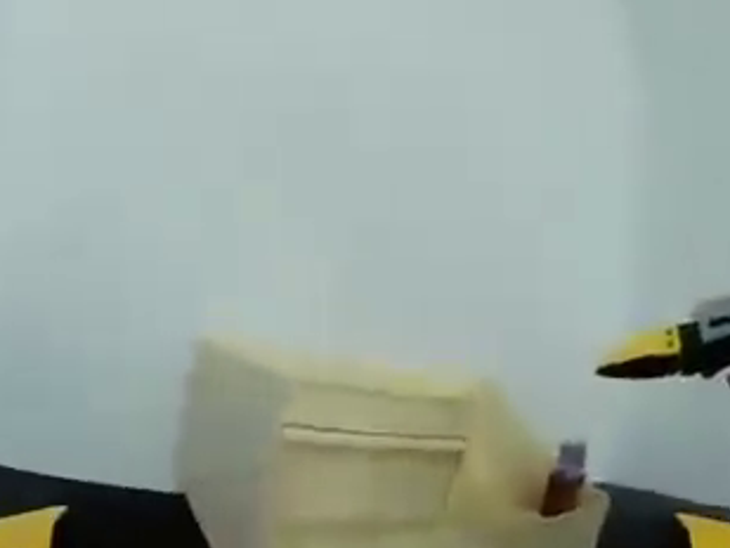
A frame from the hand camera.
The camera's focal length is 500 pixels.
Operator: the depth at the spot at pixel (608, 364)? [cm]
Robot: 27.4cm.
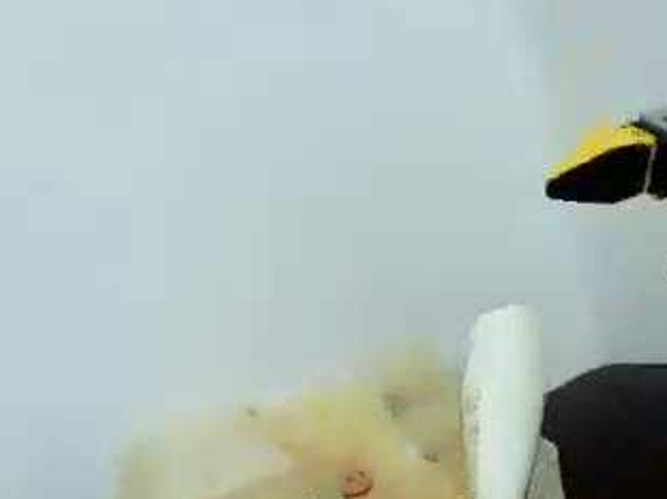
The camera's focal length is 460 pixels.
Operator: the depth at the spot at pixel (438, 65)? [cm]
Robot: 59.7cm.
